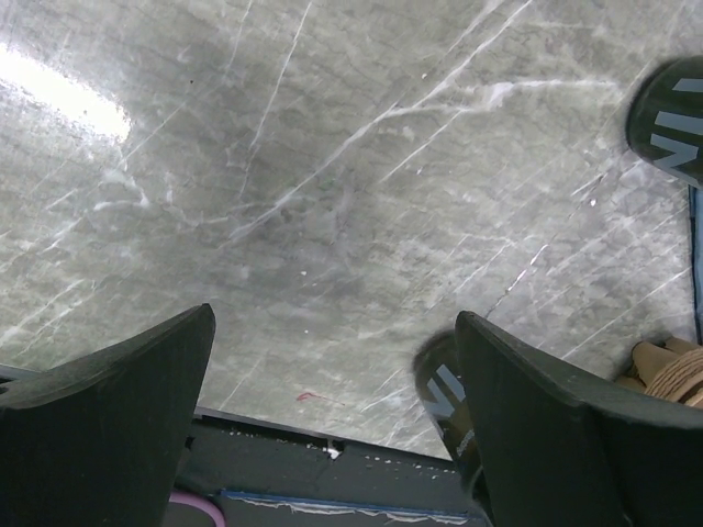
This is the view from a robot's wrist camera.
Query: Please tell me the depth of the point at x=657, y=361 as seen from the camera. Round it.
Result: 15in
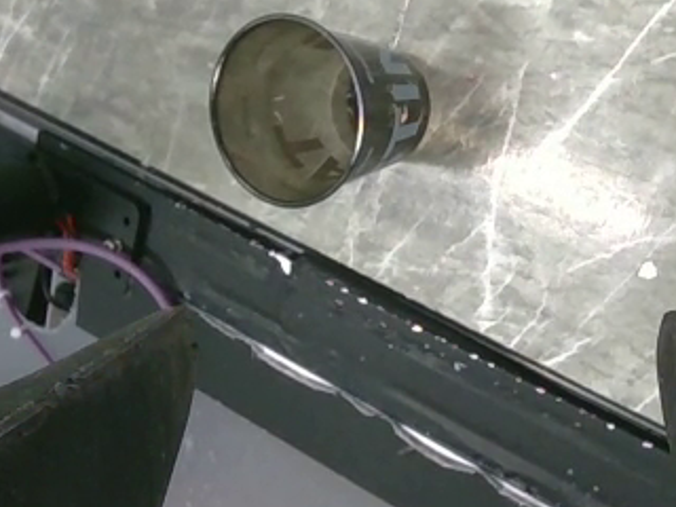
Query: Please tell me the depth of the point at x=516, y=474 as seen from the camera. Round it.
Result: 18in
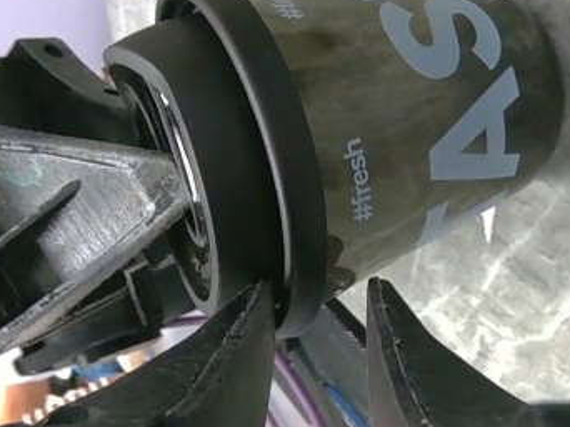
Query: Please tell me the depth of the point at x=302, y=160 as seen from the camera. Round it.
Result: 5in
